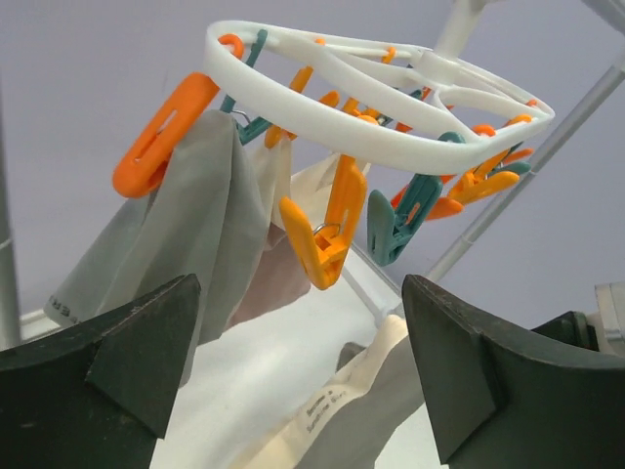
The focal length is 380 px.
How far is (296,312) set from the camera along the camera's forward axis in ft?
2.21

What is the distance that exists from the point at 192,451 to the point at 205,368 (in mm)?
108

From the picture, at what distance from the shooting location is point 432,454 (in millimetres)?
592

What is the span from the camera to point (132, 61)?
13.78 inches

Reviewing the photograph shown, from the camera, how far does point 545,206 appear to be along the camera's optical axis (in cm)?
68.3

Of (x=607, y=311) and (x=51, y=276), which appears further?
(x=51, y=276)

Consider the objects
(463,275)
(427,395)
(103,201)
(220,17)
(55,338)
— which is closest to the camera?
(55,338)

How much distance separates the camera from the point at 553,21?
0.60 m

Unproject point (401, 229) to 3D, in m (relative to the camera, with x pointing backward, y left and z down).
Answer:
(-0.190, -0.043, -0.005)

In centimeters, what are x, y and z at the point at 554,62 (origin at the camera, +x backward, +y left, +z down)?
(-61.7, -39.0, -29.0)

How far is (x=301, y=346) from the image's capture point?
2.062ft

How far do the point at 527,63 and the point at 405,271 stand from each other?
1.564 ft

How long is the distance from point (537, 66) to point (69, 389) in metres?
0.77

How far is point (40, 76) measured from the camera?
0.31 metres

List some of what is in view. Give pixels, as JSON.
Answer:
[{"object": "hanger", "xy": [410, 151]}]

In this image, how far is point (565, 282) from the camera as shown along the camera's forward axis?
0.69m

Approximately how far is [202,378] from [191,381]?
0.01m

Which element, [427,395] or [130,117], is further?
[130,117]
